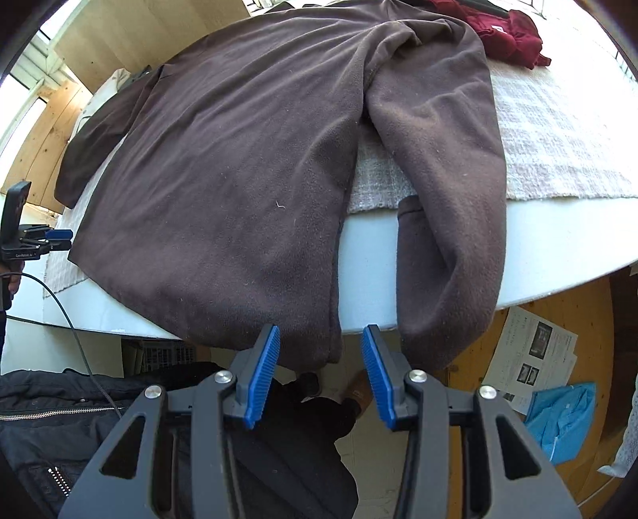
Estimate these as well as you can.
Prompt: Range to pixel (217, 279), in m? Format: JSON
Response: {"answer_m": 0.141}

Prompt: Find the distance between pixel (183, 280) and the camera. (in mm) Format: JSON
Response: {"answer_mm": 145}

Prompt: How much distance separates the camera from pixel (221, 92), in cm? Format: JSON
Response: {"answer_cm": 19.6}

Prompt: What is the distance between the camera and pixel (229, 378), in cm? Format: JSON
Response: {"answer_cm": 7.4}

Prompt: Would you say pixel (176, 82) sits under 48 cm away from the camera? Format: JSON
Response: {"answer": true}

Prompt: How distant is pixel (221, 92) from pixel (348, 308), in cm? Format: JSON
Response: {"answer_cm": 24.6}

